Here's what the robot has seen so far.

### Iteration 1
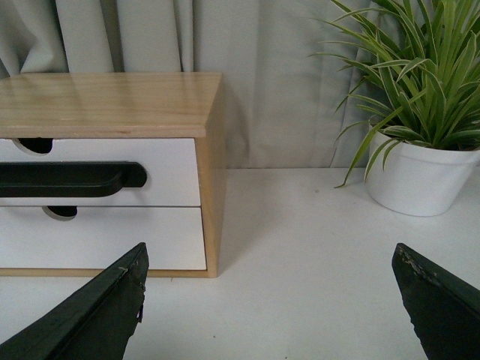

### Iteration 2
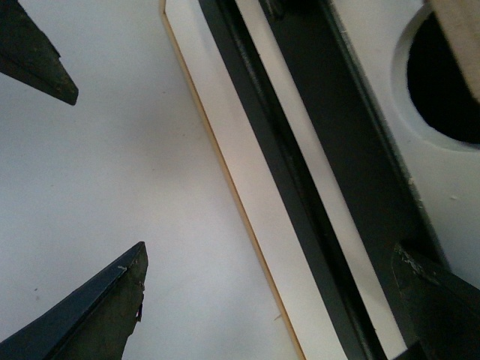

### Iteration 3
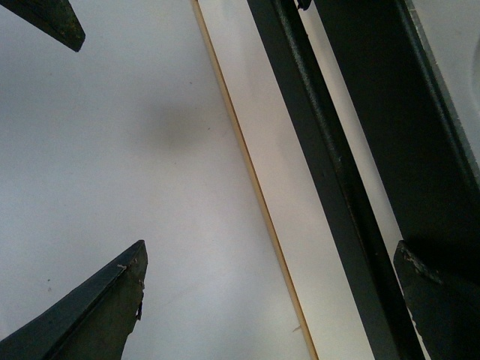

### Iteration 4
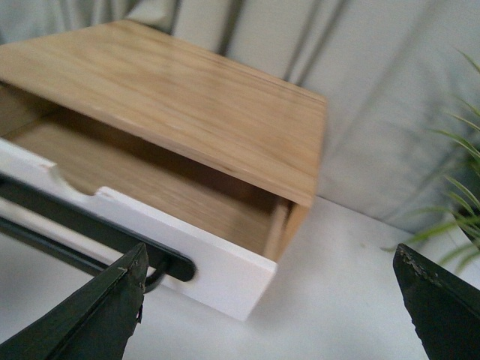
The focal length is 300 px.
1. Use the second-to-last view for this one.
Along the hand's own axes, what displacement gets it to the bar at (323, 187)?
16 mm to the right, then 25 mm up, then 1 mm back
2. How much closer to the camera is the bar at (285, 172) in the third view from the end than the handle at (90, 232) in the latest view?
143 mm
